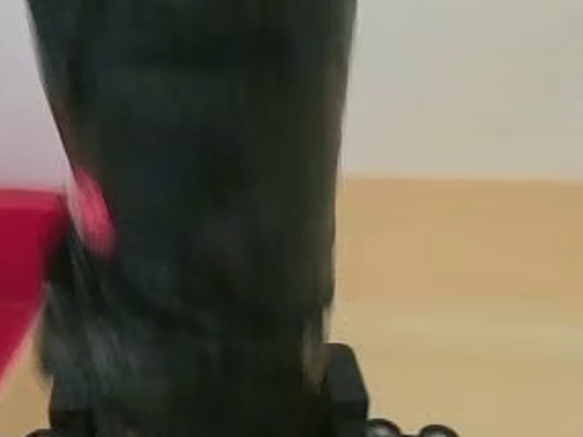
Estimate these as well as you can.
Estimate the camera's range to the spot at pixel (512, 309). 39.1cm
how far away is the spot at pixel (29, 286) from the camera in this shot 41.6cm
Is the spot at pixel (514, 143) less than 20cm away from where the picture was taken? No
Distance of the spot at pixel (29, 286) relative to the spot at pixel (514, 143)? 24.8cm
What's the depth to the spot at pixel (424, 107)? 35.3cm
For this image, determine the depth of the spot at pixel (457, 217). 36.7cm
